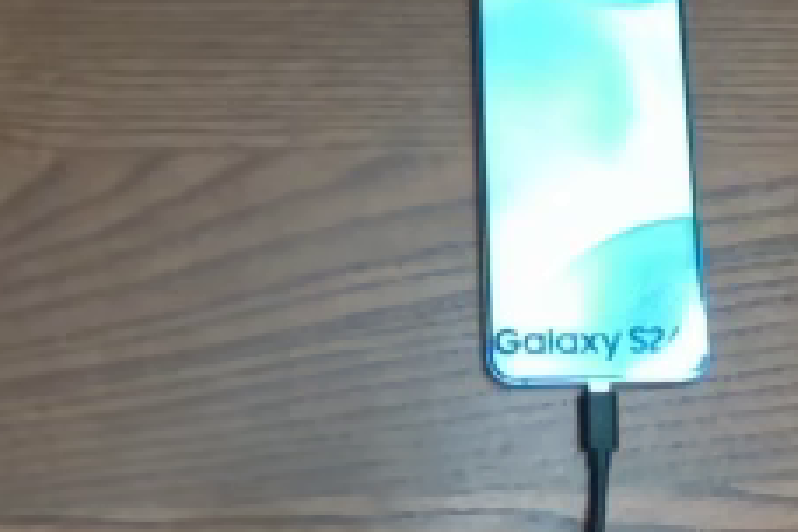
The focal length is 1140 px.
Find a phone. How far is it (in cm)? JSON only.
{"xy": [596, 302], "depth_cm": 38.7}
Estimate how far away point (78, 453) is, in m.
0.364
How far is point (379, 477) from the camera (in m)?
0.374
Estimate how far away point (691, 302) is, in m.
0.391
